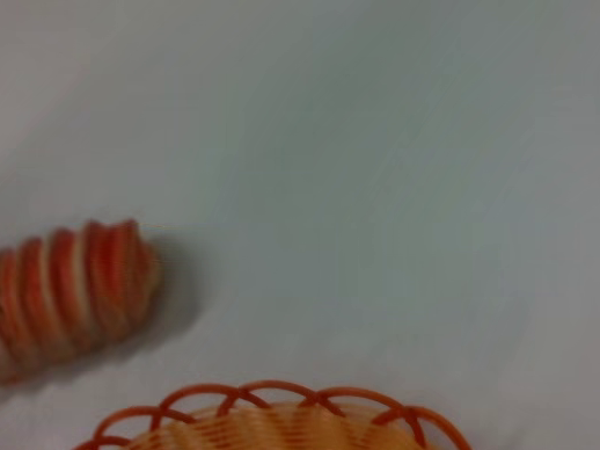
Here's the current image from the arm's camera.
[INFO] range the surface at <459, 73> to the bread at <48, 302>: 23.2cm
[INFO] the bread at <48, 302> depth from viewpoint: 32.5cm
[INFO] 3D distance between the surface at <280, 91> and the surface at <168, 218>: 9.4cm
[INFO] the surface at <168, 218> depth from viewpoint: 37.5cm
[INFO] the surface at <444, 131> range from camera: 35.2cm
[INFO] the surface at <285, 385> → the surface at <43, 376> length: 12.9cm
[INFO] more distant: the surface at <43, 376> or the surface at <107, 55>: the surface at <107, 55>
[INFO] distance the surface at <107, 55> to the surface at <444, 131>: 22.1cm
